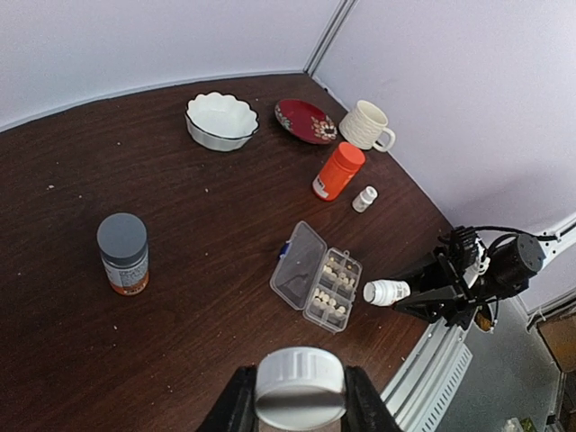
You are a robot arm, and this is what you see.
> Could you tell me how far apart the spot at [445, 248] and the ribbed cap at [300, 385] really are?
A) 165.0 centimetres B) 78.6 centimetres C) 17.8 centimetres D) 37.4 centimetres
D
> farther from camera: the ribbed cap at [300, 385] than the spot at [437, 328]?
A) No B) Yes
A
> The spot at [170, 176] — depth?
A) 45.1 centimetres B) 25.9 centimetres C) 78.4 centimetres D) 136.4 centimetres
A
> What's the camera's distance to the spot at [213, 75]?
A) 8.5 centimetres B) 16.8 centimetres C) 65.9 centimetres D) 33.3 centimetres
C
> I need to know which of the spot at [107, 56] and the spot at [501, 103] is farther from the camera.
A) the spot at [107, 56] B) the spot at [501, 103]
B
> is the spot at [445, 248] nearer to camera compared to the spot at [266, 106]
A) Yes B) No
A
